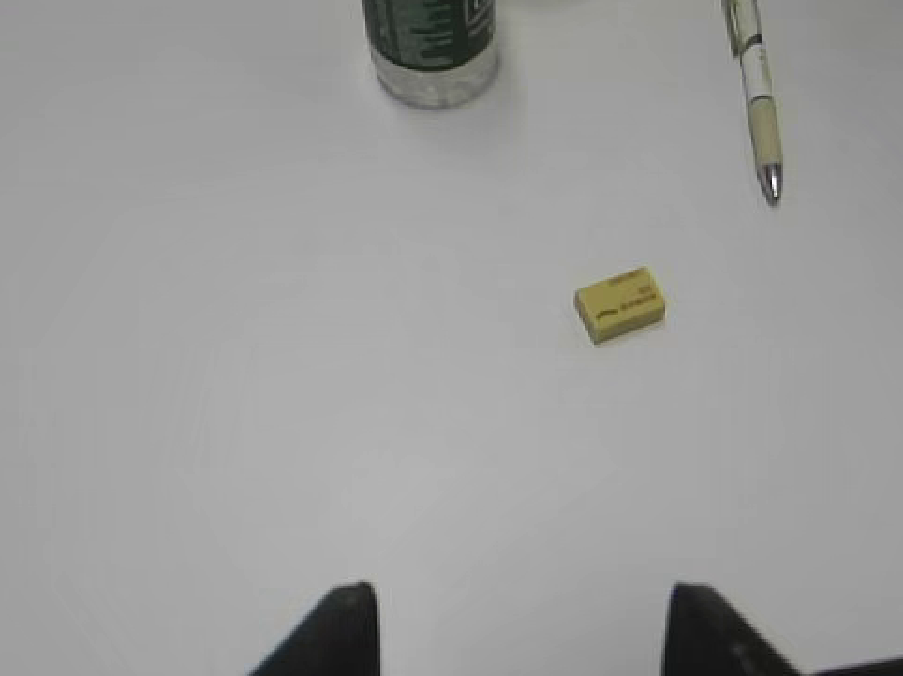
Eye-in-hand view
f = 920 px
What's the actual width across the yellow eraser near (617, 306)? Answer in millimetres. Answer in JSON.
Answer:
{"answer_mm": 33}
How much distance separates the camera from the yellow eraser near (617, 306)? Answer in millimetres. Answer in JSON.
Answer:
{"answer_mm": 370}
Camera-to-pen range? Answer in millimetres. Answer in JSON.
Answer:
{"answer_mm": 406}
